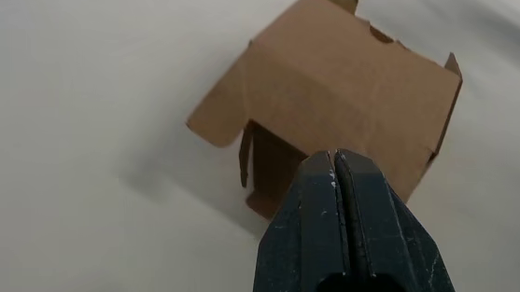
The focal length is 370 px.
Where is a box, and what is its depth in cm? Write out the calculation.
Position in the image: (321, 81)
Endpoints: (239, 57), (421, 177)
Span in pixels = sqrt((421 - 239)**2 + (177 - 57)**2) = 218 px
Real span ~ 9.5 cm
Distance = focal length * real span / span in pixels = 370 * 9.5 / 218 = 16.1 cm
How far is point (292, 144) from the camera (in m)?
0.144
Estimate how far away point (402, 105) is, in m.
0.176
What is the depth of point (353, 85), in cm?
16.8
